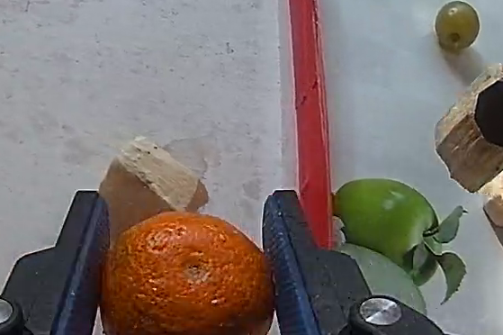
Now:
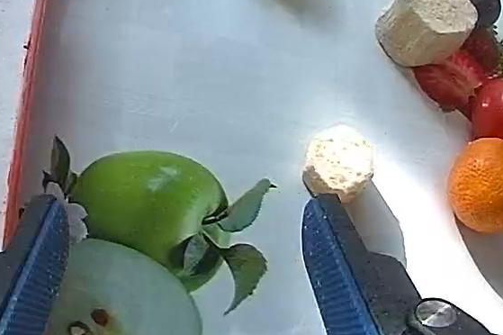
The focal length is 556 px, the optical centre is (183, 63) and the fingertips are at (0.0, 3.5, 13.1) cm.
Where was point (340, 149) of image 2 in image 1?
out of view
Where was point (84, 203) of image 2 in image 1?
[341, 216]
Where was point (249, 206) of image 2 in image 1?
[452, 225]
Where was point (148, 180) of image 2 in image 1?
[383, 201]
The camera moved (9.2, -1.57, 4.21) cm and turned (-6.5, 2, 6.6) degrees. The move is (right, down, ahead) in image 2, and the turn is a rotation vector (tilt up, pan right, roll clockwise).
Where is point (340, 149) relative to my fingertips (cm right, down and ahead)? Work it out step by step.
Same point in image 1: out of view, so can't triangulate
Estimated depth ≈ 17.6 cm
Right of the camera ≈ 5.2 cm
Down from the camera ≈ 2.8 cm
From the fingertips = (right, down, depth) - fingertips = (5.2, 2.8, 17.6) - (0.0, 3.5, 13.1) = (5.2, -0.7, 4.5) cm
Between the fingers? no
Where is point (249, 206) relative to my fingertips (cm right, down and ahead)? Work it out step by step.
Same point in image 1: (452, 225)
Lens distortion: too large to triangulate
Estimated depth ≈ 18.0 cm
Right of the camera ≈ 2.2 cm
Down from the camera ≈ 4.8 cm
From the fingertips = (right, down, depth) - fingertips = (2.2, 4.8, 18.0) - (0.0, 3.5, 13.1) = (2.2, 1.3, 4.9) cm
Between the fingers? no
